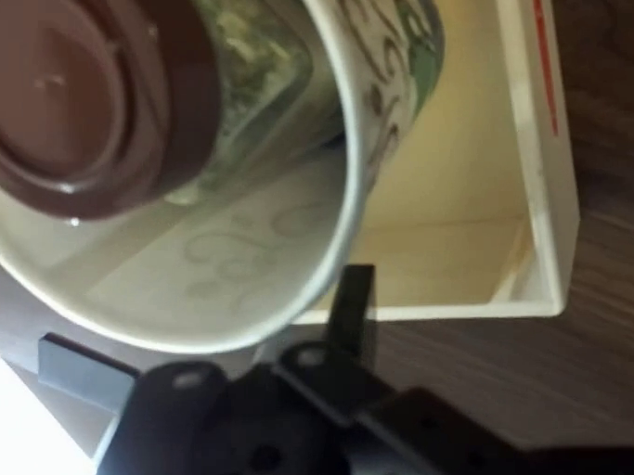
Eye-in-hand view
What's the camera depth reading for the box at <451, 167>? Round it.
22 centimetres
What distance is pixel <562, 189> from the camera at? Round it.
18 centimetres
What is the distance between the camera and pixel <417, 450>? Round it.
9 centimetres
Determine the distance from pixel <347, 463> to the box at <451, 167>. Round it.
13 centimetres
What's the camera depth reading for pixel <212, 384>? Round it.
11 centimetres
